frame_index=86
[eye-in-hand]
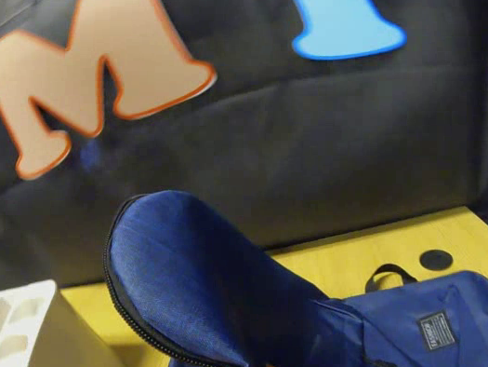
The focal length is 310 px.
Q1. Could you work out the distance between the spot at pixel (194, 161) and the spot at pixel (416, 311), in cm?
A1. 39.4 cm

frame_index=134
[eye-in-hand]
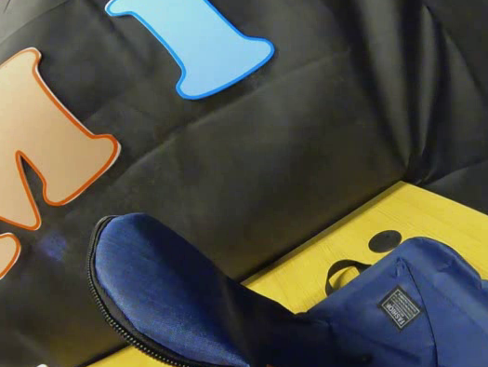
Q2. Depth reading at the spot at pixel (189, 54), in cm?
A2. 42.6 cm

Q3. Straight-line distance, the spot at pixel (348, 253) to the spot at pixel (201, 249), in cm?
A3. 26.2 cm

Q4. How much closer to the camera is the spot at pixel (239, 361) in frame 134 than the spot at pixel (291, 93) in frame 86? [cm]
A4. 32.1 cm

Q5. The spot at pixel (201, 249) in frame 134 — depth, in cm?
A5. 51.3 cm

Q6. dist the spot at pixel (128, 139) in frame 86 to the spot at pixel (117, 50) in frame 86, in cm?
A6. 16.3 cm

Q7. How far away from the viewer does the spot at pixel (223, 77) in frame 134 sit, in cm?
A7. 44.5 cm

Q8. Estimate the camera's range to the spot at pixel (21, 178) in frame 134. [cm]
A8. 38.7 cm

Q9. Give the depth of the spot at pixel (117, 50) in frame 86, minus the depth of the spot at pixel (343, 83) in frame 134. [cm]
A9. -10.3 cm

